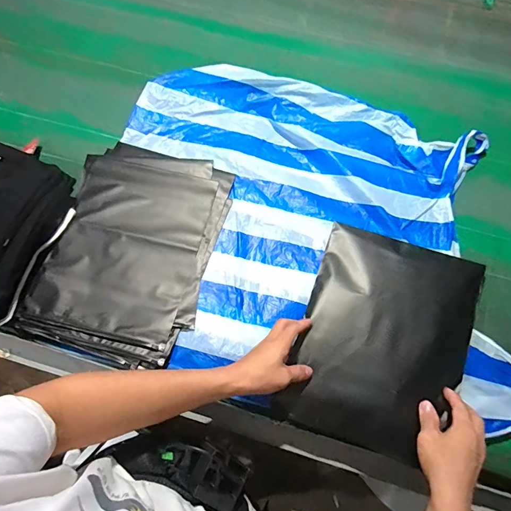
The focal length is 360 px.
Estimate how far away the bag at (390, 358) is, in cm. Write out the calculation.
Edge pixels: (421, 246), (354, 446)
True size ≈ 33.0 cm
Size in pixels = √((421 - 354)² + (446 - 246)²) = 211 px
Distance = focal length × true size / size in pixels = 360 × 33.0 / 211 = 56.3 cm
